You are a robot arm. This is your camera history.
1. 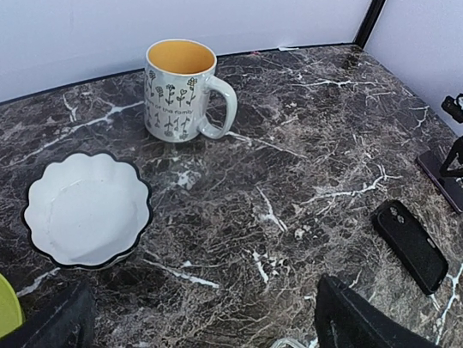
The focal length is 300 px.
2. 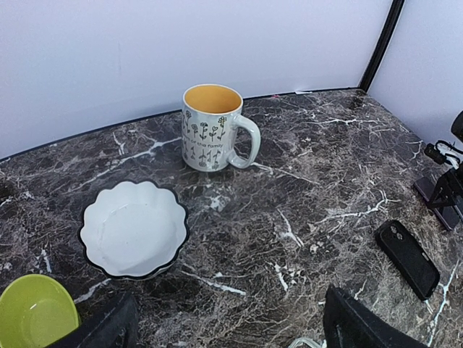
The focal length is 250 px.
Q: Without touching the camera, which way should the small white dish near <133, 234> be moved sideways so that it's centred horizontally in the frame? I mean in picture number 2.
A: right
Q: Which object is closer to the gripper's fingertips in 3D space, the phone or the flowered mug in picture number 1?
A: the flowered mug
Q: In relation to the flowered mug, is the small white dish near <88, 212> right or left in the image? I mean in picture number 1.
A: left
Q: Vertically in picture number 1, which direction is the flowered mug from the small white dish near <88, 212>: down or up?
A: up
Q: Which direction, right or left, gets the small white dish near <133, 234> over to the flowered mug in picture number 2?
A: right
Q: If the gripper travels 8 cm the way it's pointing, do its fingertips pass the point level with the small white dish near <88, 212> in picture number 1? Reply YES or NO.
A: NO
